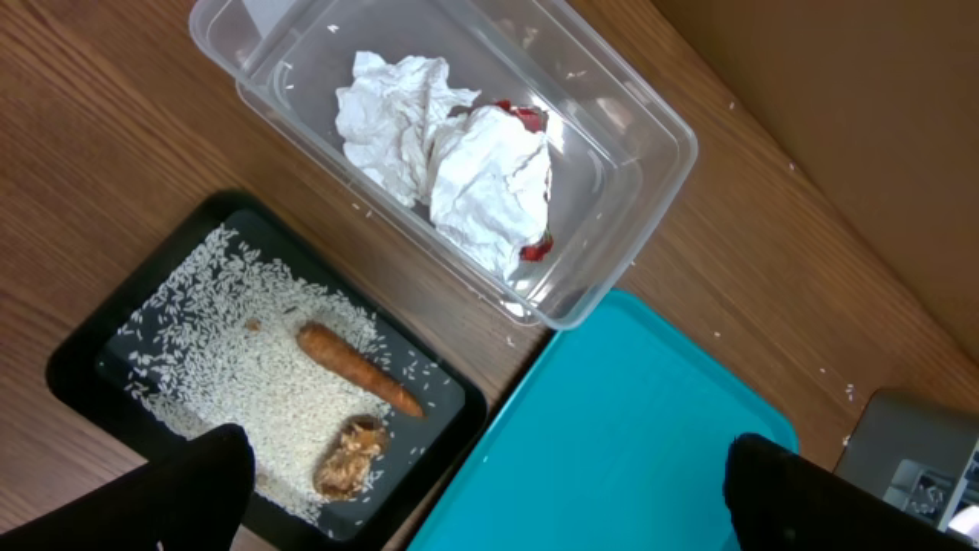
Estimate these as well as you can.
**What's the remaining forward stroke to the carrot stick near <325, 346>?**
Approx. 0.250 metres.

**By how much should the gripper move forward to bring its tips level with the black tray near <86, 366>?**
About 0.225 metres.

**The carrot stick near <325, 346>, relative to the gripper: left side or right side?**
Left for the carrot stick near <325, 346>.

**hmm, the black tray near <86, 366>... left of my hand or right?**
Hmm, left.

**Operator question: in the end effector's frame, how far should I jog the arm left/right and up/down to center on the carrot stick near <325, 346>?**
Go 0.129 metres to the left and 0.145 metres down.

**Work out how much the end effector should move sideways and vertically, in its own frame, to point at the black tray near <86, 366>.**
The in-plane displacement from the gripper axis to the black tray near <86, 366> amounts to 0.299 metres to the left and 0.146 metres down.

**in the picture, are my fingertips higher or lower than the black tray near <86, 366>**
In the picture, the fingertips appear lower than the black tray near <86, 366>.

